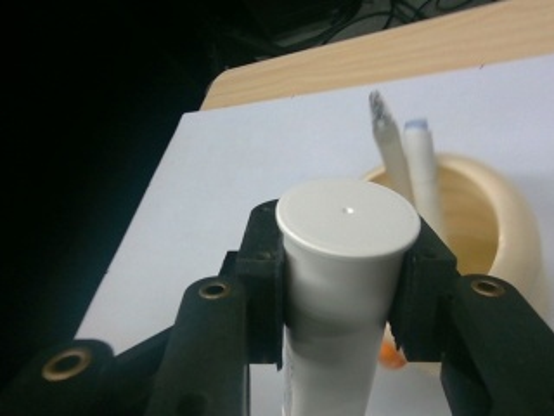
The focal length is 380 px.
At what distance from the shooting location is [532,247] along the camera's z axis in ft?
0.47

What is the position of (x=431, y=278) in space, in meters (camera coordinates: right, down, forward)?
(0.032, 0.014, 0.075)

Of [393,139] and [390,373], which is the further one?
[390,373]

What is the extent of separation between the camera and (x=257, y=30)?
153.0cm

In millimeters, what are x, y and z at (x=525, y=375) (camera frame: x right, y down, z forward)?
(33, 23, 49)

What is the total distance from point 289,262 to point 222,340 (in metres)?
0.03

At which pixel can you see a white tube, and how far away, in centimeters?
(338, 286), 7.8 centimeters

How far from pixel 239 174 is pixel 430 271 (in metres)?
0.35

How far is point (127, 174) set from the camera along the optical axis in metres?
0.84

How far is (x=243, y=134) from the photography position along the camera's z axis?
1.473 feet

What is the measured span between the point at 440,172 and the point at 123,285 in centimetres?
38.6

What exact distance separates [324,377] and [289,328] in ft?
0.05

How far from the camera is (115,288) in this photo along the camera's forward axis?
17.74 inches

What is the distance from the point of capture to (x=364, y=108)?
14.00 inches

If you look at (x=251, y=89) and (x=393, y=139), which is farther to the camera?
(x=251, y=89)

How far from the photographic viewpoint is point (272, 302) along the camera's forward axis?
0.256 ft

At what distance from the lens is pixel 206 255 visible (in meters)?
0.39
